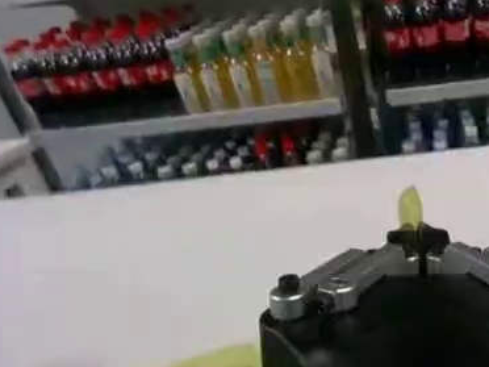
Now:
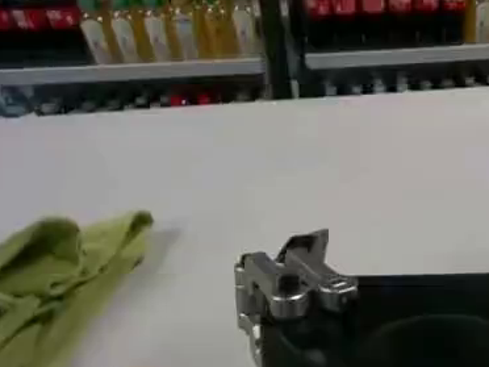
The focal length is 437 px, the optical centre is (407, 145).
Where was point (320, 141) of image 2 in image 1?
[398, 219]
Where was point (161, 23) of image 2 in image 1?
[243, 69]
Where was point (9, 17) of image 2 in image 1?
[116, 76]
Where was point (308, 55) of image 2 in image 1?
[389, 91]
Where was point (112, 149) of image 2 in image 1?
[175, 230]
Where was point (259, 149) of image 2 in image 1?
[328, 231]
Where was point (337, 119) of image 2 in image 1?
[419, 184]
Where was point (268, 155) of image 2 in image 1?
[338, 241]
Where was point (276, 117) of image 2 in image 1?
[350, 184]
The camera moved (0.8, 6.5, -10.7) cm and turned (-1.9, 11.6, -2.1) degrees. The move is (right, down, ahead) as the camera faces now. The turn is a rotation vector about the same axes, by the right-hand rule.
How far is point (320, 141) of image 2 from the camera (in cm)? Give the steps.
Same point in image 1: (398, 219)
Lens distortion: small
Without the rotation = (398, 219) rotated by (1.9, -11.6, 2.1) degrees = (306, 204)
Parallax in y = 204 - 141 = 63 px
Pixels from centre = 204 - 145 = 59 px
Depth = (focal length * move down - pixels from centre * move ahead) / parallax = (437 * 6.5 - 59 * (-10.7)) / 63 = (2840.5 - (-631.3)) / 63 = 3471.8 / 63 = 55.1 cm
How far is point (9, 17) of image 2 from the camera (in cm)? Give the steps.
Same point in image 1: (116, 76)
Lens distortion: too large to triangulate
Depth ≈ 103.4 cm
